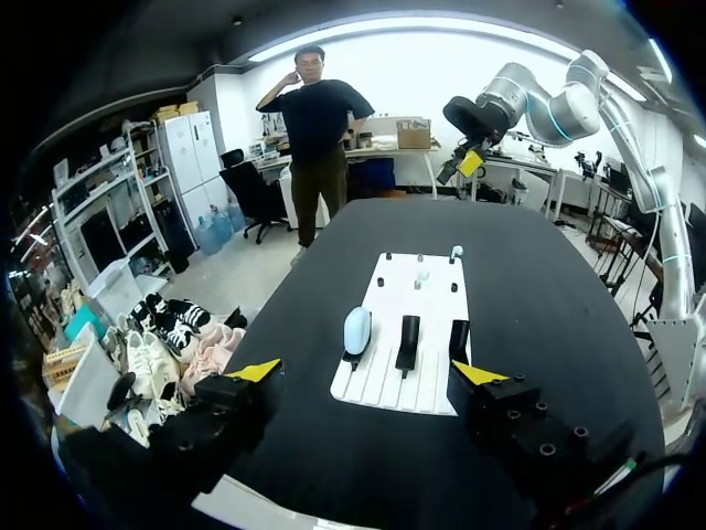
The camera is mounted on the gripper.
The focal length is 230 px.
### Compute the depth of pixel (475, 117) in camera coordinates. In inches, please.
11.3 inches.

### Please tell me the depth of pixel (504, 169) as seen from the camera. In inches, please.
95.7 inches.

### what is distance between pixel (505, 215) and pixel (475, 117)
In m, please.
0.404 meters.

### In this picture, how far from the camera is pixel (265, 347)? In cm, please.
31.1 centimeters.

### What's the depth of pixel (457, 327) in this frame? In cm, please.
25.5 centimeters.

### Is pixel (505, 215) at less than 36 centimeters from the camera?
No.

